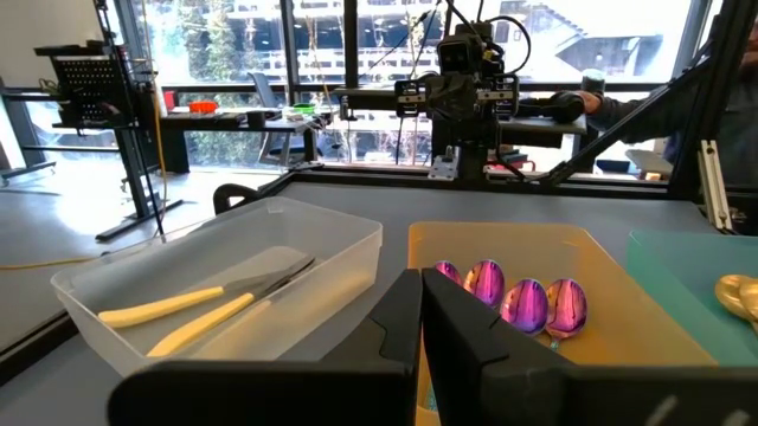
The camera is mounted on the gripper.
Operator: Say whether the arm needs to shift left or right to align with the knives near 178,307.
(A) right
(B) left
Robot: B
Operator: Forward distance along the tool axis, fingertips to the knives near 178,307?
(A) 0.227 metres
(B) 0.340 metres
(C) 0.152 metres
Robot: A
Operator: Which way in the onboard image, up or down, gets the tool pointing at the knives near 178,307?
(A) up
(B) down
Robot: B
